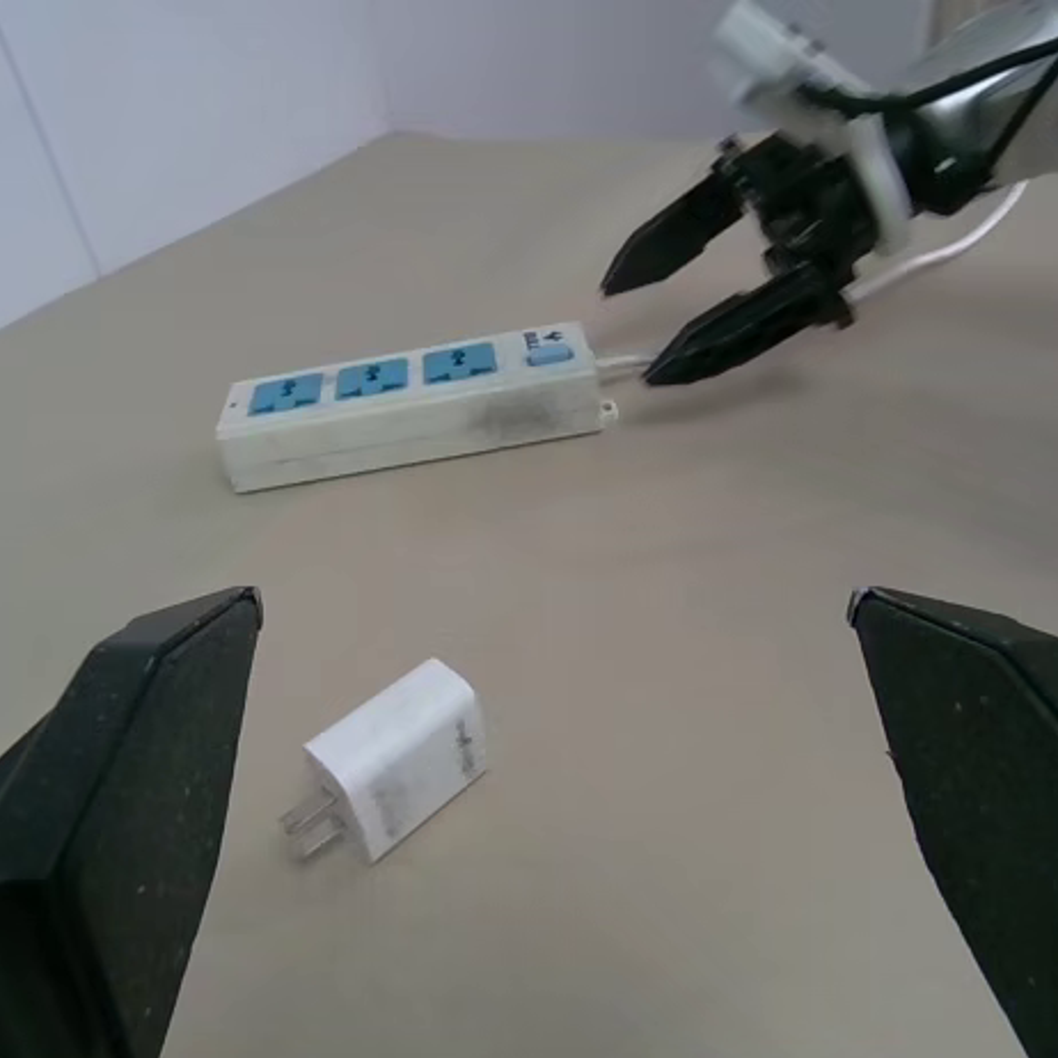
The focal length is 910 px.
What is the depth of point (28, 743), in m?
0.067
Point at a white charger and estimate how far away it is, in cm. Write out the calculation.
Pixel: (408, 749)
Edges: (291, 840), (476, 701)
Size in the image = sqrt((476 - 291)^2 + (840 - 701)^2) = 231 px
Physical size ≈ 6.2 cm
Depth = focal length * physical size / size in the image = 910 * 6.2 / 231 = 24.4 cm
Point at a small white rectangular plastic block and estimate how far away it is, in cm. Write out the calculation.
Pixel: (509, 388)
Edges: (219, 439), (596, 374)
Size in the image = sqrt((596 - 219)^2 + (439 - 374)^2) = 383 px
Physical size ≈ 16.3 cm
Depth = focal length * physical size / size in the image = 910 * 16.3 / 383 = 38.7 cm
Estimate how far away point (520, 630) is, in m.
0.303
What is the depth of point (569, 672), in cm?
28.5
